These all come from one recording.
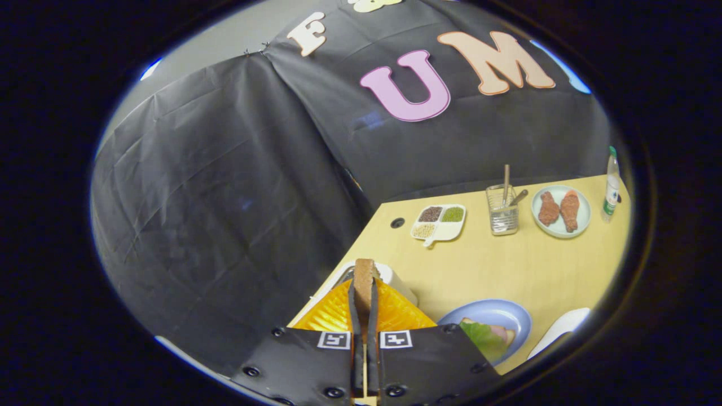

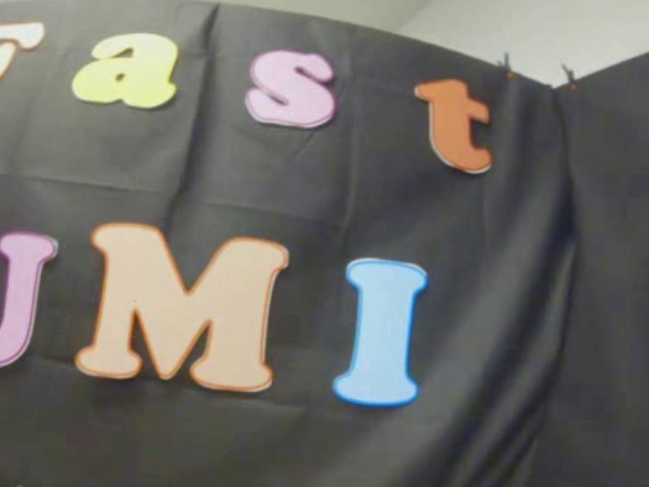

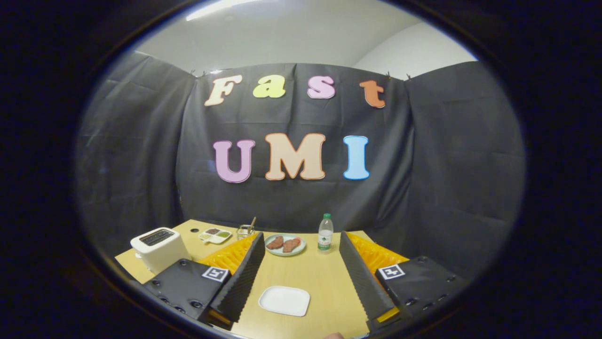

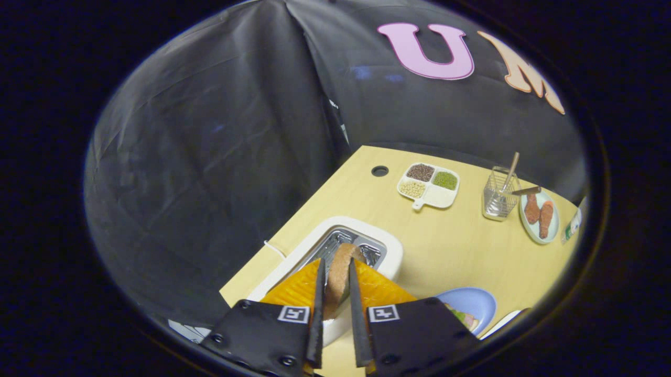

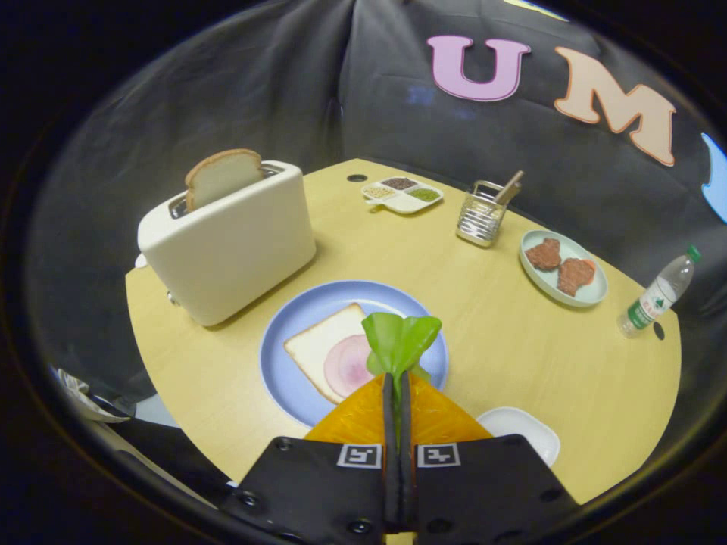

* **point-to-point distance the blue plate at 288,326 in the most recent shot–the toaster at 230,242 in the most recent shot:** 0.14m
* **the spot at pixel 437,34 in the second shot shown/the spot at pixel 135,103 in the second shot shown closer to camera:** the spot at pixel 135,103 in the second shot shown
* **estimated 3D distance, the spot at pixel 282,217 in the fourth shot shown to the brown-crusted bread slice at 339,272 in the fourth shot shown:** 0.63m
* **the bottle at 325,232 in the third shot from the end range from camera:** 0.60m
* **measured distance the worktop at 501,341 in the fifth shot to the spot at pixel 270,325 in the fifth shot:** 0.30m
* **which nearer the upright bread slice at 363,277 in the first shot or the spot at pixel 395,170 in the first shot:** the upright bread slice at 363,277 in the first shot
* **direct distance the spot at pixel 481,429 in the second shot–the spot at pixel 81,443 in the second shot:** 0.78m
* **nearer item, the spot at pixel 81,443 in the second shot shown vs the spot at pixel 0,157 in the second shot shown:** the spot at pixel 81,443 in the second shot shown
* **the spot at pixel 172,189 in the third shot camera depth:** 0.86m
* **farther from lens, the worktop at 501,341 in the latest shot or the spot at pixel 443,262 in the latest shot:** the spot at pixel 443,262 in the latest shot
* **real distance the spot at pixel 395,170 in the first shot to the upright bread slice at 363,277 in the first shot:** 0.74m
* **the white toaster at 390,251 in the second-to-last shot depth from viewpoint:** 0.17m
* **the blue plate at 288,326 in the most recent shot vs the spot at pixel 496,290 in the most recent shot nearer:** the blue plate at 288,326 in the most recent shot
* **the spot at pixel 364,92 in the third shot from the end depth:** 0.92m
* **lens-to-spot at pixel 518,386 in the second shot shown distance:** 0.89m
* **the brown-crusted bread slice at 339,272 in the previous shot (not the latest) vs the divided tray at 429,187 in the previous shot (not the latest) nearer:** the brown-crusted bread slice
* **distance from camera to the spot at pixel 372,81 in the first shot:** 0.57m
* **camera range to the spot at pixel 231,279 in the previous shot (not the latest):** 0.36m
